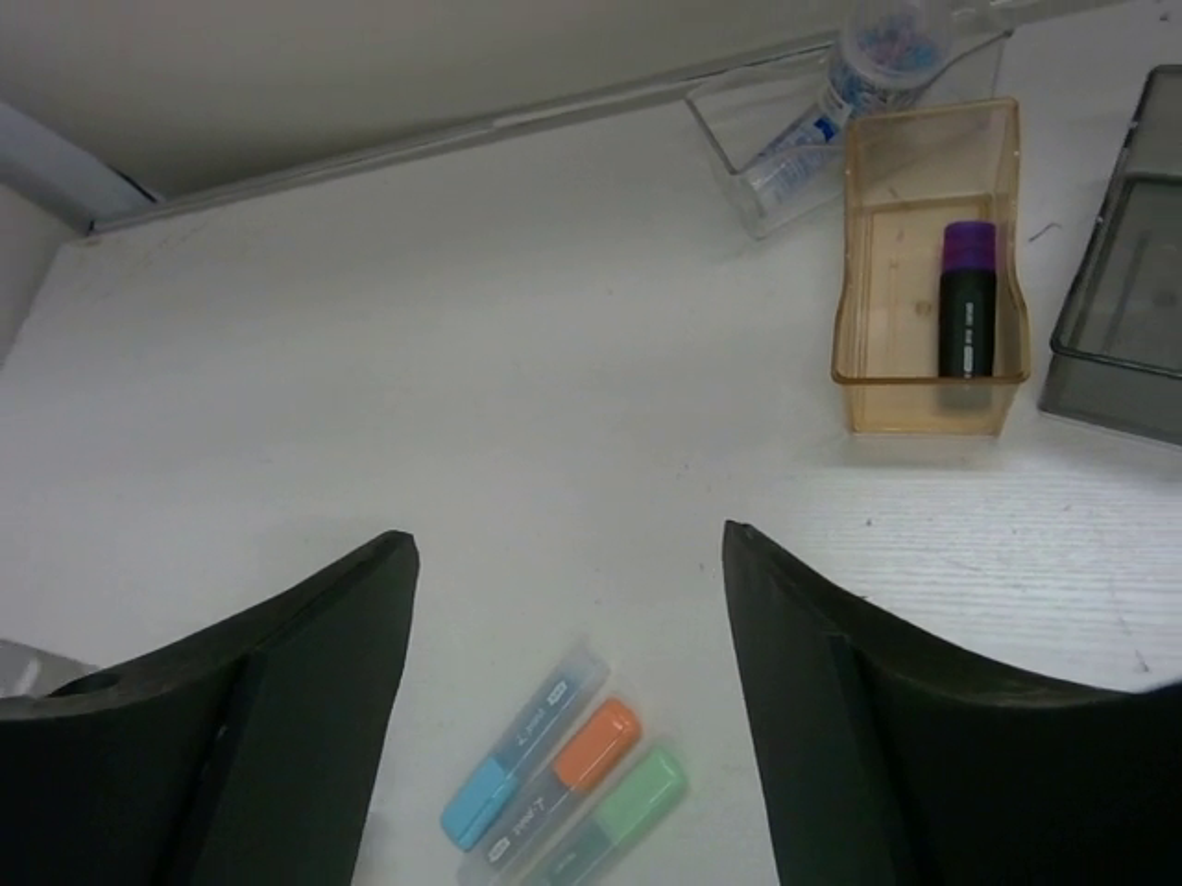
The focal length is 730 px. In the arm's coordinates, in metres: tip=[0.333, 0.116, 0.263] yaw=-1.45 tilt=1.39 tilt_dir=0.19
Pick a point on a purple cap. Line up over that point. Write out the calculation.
Purple cap: at (970, 240)
Where the gripper would land: (769, 712)
Error right in the image ≈ 0.138 m
Error up in the image ≈ 0.223 m
Image right, in the arm's axes = (cos(yaw), sin(yaw)) = (cos(-1.45), sin(-1.45)) = (0.121, -0.993)
Image up, in the arm's axes = (-sin(yaw), cos(yaw)) = (0.993, 0.121)
Move = error right × image right + error up × image up = 0.138 × (0.121, -0.993) + 0.223 × (0.993, 0.121) = (0.238, -0.110) m
Target = tip + move = (0.333, 0.116) + (0.238, -0.110) = (0.571, 0.006) m
Length of the move = √(0.238² + (-0.110)²) = 0.262 m
Already lined up (within 0.02 m)? 0.262 ≥ 0.02, so no
